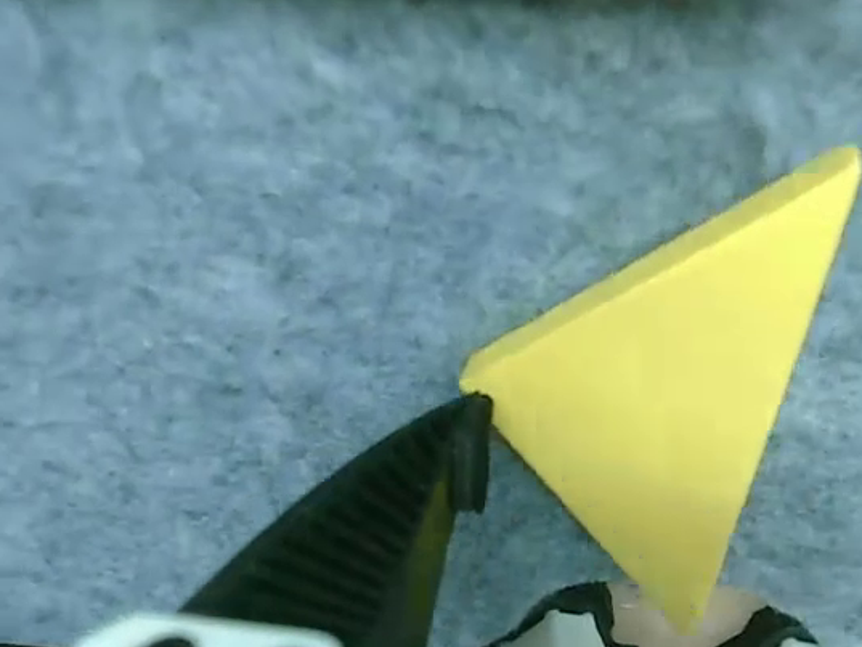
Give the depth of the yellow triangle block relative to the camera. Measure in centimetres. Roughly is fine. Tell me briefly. Looks like 10 cm.
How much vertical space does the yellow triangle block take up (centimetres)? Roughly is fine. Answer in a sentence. I'd say 2 cm.
